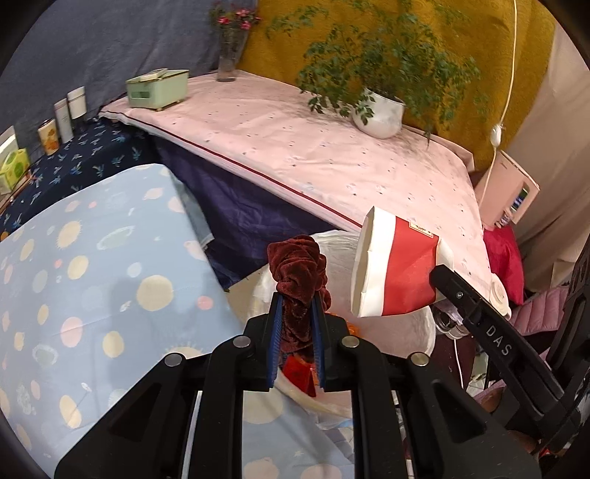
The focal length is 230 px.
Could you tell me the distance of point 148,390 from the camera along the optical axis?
47 millimetres

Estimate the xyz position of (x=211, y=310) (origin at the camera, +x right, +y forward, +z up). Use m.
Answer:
(-0.099, 0.244, -0.084)

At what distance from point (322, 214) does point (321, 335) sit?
30.0 cm

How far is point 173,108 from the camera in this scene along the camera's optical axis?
54.2 cm

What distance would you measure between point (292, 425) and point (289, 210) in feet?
1.778

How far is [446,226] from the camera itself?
1.298ft

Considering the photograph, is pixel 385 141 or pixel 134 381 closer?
pixel 134 381

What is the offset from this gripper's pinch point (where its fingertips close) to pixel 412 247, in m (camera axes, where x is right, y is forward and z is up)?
(0.093, 0.033, 0.028)

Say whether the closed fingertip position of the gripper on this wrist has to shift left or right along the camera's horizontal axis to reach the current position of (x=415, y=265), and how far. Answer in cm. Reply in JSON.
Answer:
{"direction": "right", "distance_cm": 9.5}

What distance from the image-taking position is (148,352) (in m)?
0.192

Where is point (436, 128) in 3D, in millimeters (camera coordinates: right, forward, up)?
(536, 668, 425)

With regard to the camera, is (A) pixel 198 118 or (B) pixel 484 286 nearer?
(B) pixel 484 286

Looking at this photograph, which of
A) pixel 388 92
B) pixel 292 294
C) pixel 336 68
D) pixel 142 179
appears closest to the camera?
pixel 292 294

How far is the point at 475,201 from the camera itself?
49.1 cm

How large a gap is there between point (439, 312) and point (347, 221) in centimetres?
37.4

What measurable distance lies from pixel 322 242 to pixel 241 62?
113.8cm

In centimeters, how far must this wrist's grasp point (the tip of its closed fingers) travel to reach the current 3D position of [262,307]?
13.0

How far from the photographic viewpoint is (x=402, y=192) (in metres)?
0.435

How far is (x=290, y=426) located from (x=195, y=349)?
5.17 inches

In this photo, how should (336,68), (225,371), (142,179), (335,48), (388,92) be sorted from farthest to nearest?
1. (388,92)
2. (336,68)
3. (335,48)
4. (142,179)
5. (225,371)

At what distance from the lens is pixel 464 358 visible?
1.652 ft

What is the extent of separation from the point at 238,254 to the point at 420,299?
2.596 ft

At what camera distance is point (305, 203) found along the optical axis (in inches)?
14.75

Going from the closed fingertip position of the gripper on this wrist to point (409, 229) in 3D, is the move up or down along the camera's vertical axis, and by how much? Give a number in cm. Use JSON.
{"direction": "up", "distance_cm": 4.2}

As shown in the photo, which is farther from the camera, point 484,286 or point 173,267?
point 484,286

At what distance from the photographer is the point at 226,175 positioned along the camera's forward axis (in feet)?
2.123

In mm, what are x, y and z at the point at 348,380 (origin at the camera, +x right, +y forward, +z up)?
(17, 62, -46)
